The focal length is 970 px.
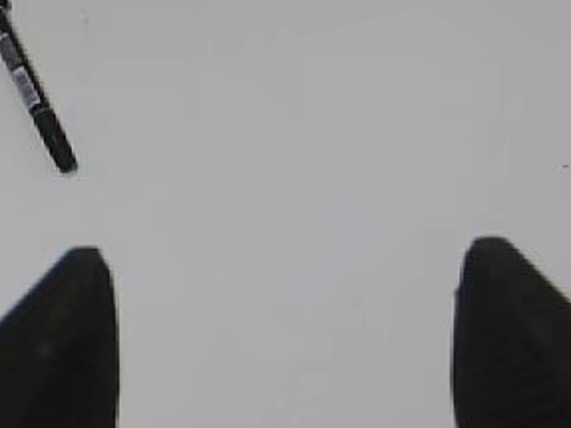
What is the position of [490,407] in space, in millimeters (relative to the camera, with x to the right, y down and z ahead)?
(22, 20, 107)

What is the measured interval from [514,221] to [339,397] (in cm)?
10.5

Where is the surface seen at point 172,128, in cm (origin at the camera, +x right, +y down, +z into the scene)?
(-4.8, -3.6, 41.3)

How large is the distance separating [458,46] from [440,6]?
25mm

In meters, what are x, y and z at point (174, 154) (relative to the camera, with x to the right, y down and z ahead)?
(-0.046, -0.025, 0.406)

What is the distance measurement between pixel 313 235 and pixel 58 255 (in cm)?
9.9

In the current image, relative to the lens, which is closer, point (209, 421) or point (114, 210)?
point (209, 421)

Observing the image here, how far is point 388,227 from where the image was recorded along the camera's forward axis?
15.50 inches

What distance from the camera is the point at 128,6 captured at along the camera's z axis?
0.447 meters

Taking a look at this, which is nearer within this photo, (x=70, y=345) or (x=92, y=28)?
(x=70, y=345)

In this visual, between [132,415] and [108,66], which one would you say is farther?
[108,66]

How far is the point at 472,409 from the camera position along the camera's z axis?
11.4 centimetres

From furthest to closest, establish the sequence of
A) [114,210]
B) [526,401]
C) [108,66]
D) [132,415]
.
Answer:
[108,66]
[114,210]
[132,415]
[526,401]

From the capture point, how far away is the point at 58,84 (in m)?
0.422

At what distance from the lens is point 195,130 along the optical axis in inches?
16.26

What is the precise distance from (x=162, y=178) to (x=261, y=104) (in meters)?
0.056

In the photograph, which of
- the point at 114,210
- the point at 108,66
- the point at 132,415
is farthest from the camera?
the point at 108,66

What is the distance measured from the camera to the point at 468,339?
115mm

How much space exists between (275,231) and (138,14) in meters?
0.130

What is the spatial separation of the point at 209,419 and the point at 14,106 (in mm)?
159

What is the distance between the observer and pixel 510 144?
0.419 meters

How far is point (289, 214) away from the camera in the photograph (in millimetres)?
394

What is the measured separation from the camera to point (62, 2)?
1.464 feet
